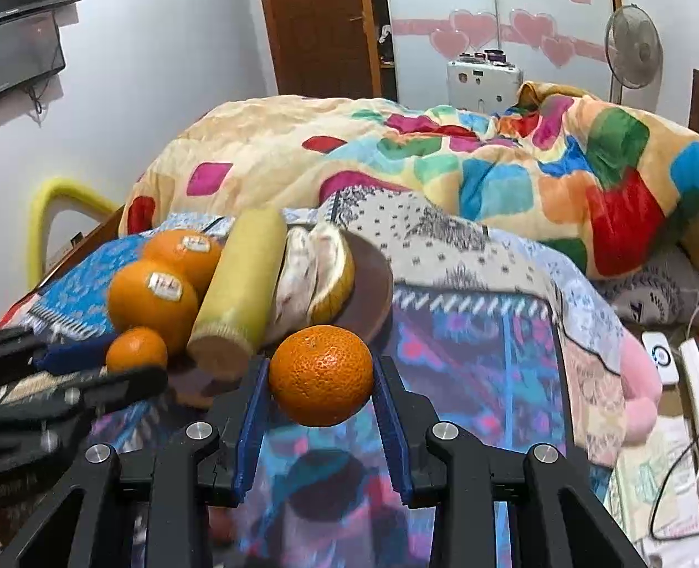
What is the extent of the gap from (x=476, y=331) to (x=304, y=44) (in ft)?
9.04

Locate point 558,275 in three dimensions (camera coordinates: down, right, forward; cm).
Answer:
(-1.1, 27.6, 39.1)

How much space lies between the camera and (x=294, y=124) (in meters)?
0.77

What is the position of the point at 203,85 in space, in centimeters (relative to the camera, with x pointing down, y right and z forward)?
(-123.5, -87.3, 172.1)

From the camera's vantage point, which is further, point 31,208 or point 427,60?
point 427,60

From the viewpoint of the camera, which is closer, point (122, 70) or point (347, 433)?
point (347, 433)

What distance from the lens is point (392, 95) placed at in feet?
6.02

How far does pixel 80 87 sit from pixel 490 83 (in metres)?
1.82

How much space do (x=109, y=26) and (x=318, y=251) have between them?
1715 millimetres

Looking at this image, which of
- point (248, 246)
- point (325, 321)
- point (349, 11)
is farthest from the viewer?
point (349, 11)

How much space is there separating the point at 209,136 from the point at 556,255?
2.352ft

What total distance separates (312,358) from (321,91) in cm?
278.2

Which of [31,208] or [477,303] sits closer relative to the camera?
[477,303]

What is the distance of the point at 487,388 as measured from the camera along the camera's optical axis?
0.17 meters

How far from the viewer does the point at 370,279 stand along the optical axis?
0.762ft

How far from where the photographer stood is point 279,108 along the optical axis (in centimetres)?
81.6

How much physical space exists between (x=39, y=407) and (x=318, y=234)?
224 mm

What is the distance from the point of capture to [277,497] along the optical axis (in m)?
0.14

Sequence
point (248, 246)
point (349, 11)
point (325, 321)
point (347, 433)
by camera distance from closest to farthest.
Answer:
point (347, 433) → point (248, 246) → point (325, 321) → point (349, 11)

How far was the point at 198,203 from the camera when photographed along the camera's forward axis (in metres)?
0.56

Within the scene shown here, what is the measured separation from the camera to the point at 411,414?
0.09 m

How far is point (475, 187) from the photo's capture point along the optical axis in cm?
48.2

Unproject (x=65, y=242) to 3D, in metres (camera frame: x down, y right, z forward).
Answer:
(-0.168, -1.131, 1.017)
